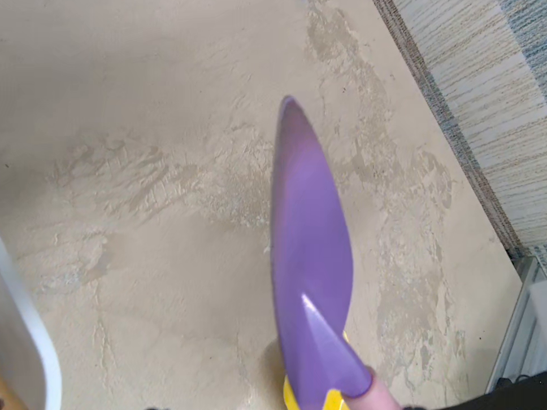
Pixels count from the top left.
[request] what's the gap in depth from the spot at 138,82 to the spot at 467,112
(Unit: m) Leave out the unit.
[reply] 0.253
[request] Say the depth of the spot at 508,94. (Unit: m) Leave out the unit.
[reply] 0.487
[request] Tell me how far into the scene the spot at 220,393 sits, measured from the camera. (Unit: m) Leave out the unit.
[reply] 0.255
